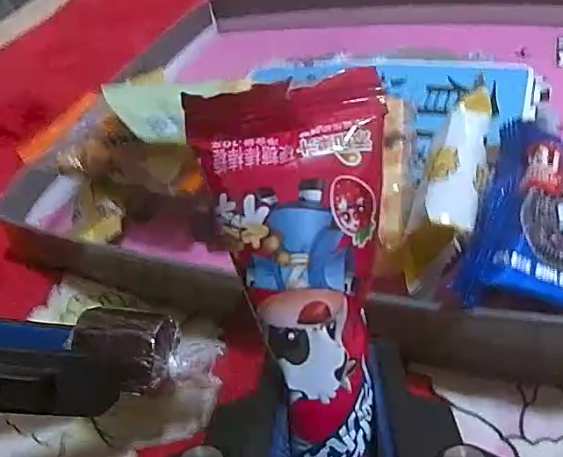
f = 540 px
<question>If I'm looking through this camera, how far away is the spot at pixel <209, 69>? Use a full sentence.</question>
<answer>The distance between the lens and the spot at pixel <209, 69> is 343mm.</answer>
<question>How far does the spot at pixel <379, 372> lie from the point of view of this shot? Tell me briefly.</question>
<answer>The depth of the spot at pixel <379, 372> is 105mm.</answer>
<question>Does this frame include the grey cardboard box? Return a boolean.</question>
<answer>True</answer>
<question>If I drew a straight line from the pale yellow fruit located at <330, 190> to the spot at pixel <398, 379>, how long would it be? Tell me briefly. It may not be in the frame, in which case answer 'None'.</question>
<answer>None</answer>
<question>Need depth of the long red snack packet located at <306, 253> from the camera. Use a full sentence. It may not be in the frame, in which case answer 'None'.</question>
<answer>Judging by eye, the long red snack packet located at <306, 253> is 91mm from the camera.</answer>
